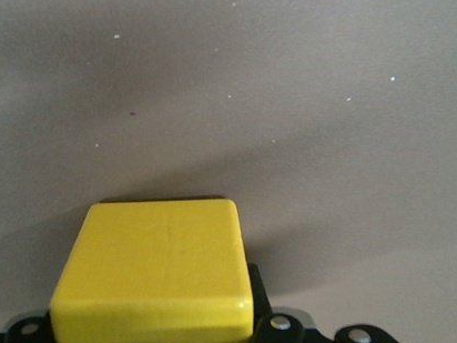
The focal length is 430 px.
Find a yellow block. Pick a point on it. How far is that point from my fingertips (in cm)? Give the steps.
Where the fingertips would meet: pixel (166, 285), depth ≈ 16.4 cm
Yellow block: pixel (151, 308), depth ≈ 10.8 cm
Forward = object depth - fingertip depth = 10.8 - 16.4 = -5.6 cm
Right of the fingertips ≈ 0.0 cm
Down from the fingertips ≈ -1.5 cm
Total distance = sqrt(forward^2 + right^2 + down^2) = sqrt((-5.6)^2 + 0.0^2 + (-1.5)^2) = 5.8 cm
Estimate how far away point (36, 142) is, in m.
0.140
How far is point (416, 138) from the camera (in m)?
0.152
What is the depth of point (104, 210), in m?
0.148
